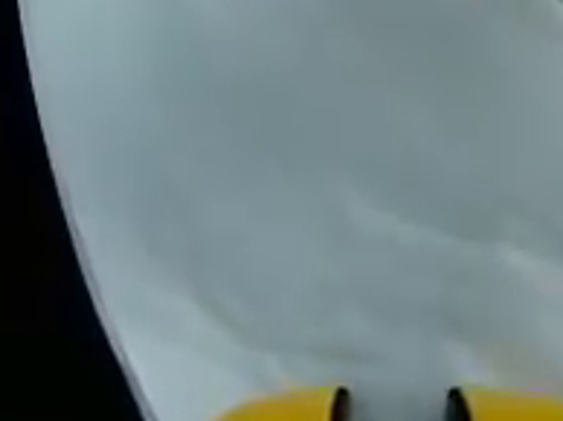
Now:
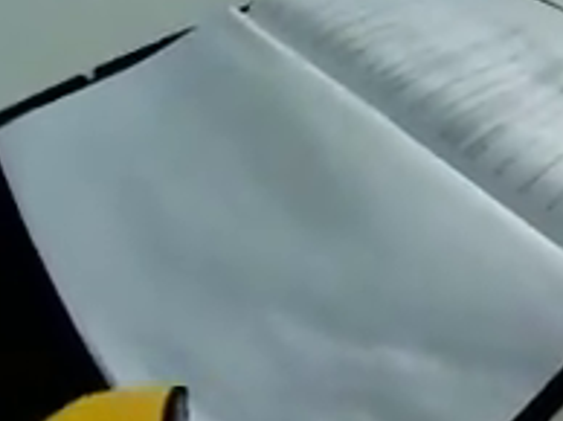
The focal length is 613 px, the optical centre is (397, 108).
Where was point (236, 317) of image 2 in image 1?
[285, 178]
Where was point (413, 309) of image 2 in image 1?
[544, 197]
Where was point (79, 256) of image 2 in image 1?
[85, 83]
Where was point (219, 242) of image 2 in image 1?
[276, 80]
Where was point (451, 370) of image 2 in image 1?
out of view
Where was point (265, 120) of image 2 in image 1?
out of view
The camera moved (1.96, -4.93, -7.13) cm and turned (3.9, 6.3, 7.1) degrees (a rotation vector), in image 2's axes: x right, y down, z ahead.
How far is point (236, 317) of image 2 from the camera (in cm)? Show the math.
Match in image 1: (285, 178)
Lens distortion: too large to triangulate
Depth by eye ≈ 23.2 cm
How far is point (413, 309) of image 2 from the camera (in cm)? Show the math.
Match in image 1: (544, 197)
Lens distortion: too large to triangulate
Depth by eye ≈ 23.9 cm
